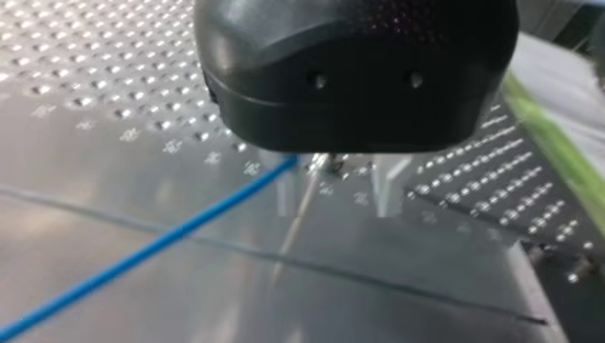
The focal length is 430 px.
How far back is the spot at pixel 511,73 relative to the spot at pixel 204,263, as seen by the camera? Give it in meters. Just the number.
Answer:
0.358
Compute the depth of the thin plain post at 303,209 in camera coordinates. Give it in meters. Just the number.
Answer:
0.207
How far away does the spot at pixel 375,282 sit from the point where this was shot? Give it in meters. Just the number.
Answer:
0.185
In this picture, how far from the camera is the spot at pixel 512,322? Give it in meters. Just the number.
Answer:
0.194
